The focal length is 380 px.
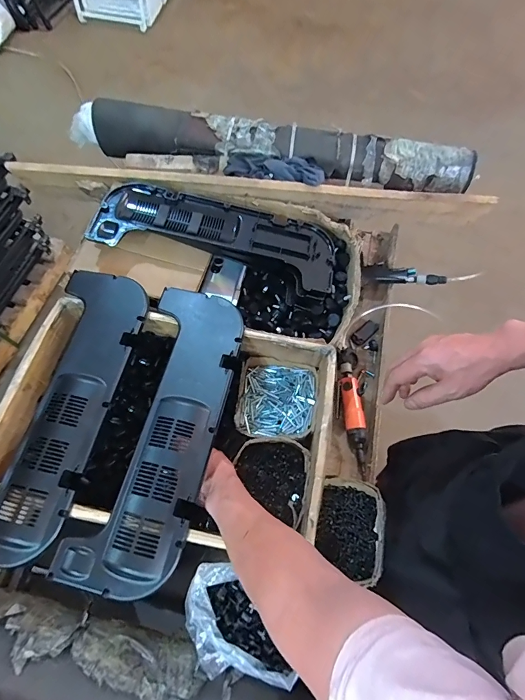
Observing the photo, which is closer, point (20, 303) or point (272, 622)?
point (272, 622)

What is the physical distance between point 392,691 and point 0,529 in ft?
1.70

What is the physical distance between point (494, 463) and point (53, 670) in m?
0.58

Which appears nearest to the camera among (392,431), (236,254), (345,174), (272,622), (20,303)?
(272,622)

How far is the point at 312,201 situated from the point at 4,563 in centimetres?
85.0

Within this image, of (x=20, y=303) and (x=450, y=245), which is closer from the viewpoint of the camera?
(x=20, y=303)

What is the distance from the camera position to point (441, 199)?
0.84 m

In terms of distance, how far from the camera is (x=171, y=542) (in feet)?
1.71

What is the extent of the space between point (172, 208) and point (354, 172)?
16.70 inches

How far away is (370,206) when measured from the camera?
0.88m

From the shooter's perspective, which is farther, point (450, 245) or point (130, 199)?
point (450, 245)

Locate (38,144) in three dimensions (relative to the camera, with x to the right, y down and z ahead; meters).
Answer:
(-1.310, -1.204, 2.176)

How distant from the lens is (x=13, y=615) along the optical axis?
48.4 cm

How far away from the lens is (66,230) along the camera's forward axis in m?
1.91

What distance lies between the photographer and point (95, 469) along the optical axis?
680 mm

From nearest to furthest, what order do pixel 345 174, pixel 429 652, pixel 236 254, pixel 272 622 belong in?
1. pixel 429 652
2. pixel 272 622
3. pixel 236 254
4. pixel 345 174

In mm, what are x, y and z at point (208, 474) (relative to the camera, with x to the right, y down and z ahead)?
(-85, 195, 592)

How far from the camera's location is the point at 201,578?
20.58 inches

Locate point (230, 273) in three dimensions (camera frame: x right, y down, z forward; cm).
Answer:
(-7.2, -17.1, 83.9)

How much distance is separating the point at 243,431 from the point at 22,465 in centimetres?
36.0

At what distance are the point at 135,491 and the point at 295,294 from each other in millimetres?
449

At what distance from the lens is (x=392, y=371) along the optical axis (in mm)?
519

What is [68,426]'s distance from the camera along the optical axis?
0.57 meters
